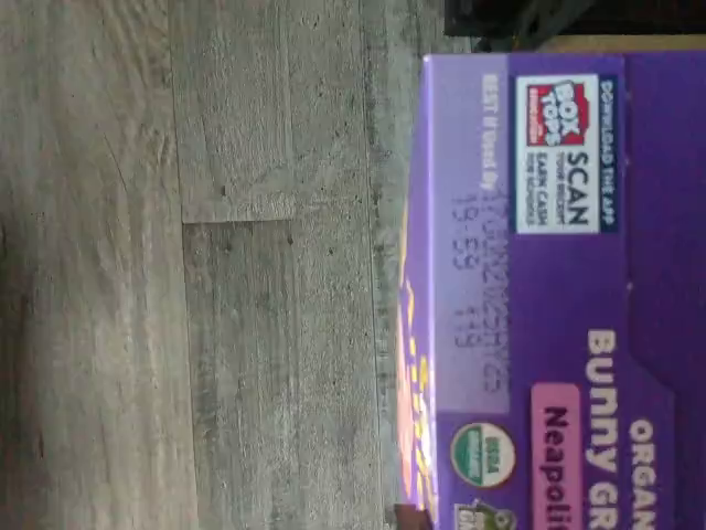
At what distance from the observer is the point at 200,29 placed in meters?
0.497

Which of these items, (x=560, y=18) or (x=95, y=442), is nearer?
(x=560, y=18)

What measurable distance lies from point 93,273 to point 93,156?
0.086 m

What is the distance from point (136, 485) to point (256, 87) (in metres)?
0.312

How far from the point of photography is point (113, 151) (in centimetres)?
49.4

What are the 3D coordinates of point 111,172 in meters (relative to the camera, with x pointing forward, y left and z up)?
(0.495, 0.185, 0.077)

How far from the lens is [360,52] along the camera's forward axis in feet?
1.672

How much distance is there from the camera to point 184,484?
506 mm

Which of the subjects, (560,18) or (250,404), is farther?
(250,404)

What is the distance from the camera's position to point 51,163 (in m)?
0.490

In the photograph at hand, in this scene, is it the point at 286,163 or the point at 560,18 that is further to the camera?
the point at 286,163

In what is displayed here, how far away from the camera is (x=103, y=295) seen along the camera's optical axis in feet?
1.629

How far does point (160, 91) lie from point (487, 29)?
0.804 feet

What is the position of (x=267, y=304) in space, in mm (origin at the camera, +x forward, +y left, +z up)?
(508, 73, -21)

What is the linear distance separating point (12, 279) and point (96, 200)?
8.3 centimetres

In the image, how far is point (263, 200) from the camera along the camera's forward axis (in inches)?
19.90

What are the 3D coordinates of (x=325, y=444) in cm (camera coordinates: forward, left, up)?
(51.7, 2.8, -13.0)

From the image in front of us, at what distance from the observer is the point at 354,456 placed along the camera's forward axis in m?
0.520

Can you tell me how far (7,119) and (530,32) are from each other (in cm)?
37.0

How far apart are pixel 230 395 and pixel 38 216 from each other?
0.192 meters

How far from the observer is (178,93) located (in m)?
0.497
